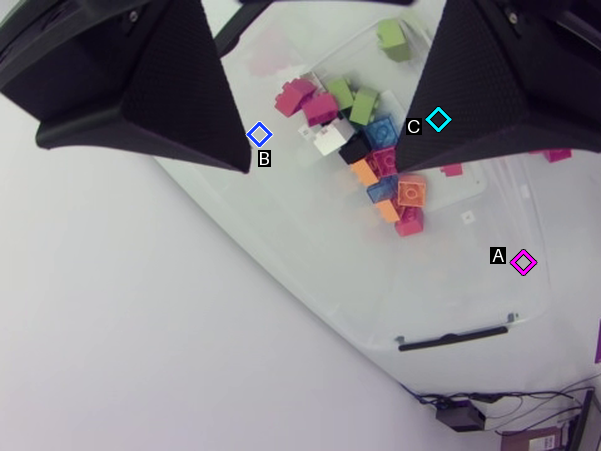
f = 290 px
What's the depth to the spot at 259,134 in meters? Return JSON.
{"estimate_m": 0.367}
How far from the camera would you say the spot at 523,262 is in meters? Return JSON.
{"estimate_m": 0.320}
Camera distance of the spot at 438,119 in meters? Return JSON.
{"estimate_m": 0.070}
